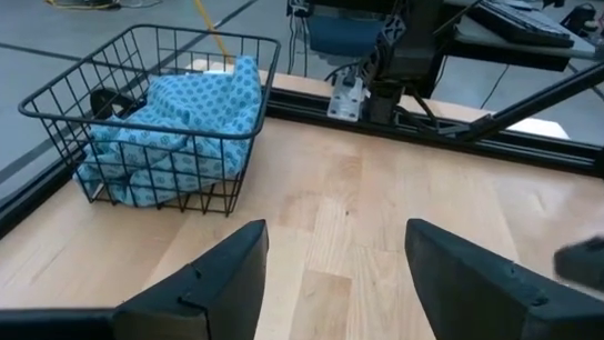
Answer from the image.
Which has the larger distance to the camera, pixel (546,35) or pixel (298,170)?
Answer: pixel (546,35)
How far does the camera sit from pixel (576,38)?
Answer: 0.874 m
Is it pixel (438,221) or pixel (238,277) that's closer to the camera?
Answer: pixel (238,277)
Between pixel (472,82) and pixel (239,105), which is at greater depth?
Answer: pixel (472,82)
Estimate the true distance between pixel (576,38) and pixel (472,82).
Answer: 1.900 m
